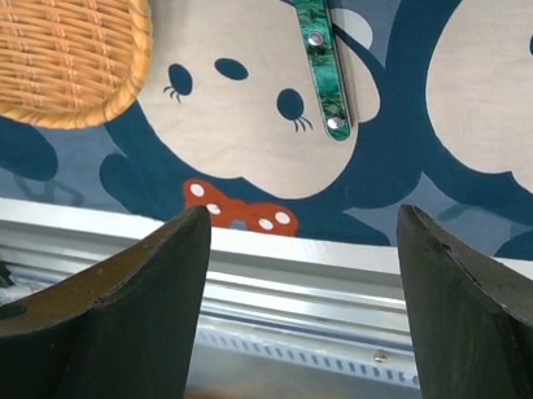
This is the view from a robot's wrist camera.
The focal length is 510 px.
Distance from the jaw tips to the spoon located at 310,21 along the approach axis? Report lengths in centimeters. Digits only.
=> 8.2
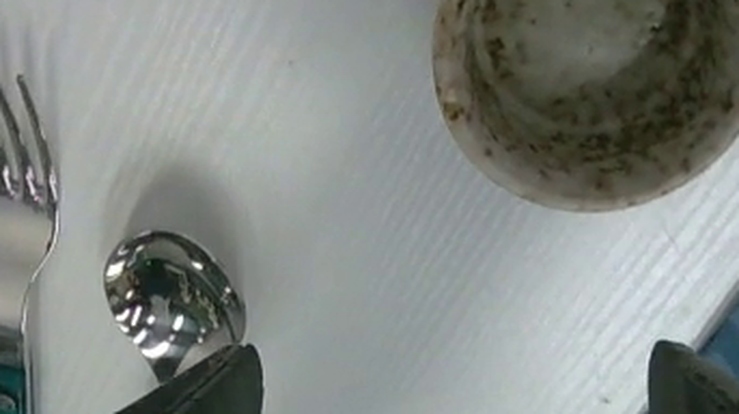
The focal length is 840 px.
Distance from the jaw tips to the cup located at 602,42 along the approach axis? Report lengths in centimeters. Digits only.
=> 9.7
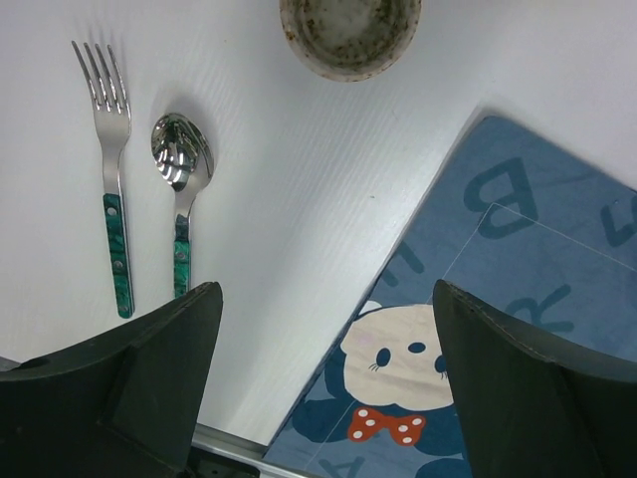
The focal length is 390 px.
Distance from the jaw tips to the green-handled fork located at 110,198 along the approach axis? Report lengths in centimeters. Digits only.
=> 12.1
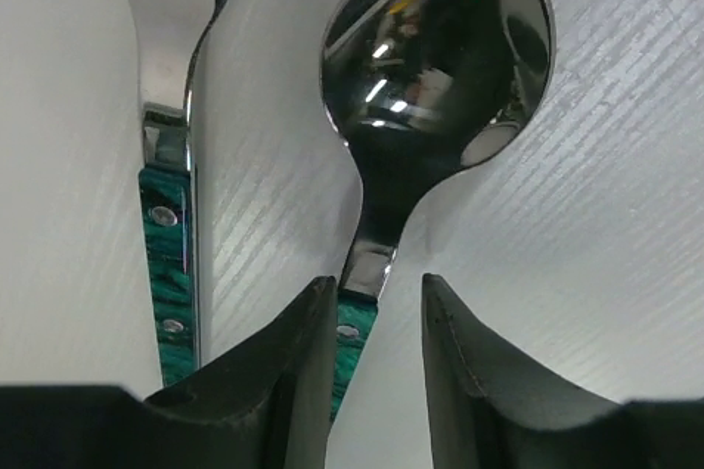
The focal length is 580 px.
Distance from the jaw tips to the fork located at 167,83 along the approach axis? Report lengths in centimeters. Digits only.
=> 1.8
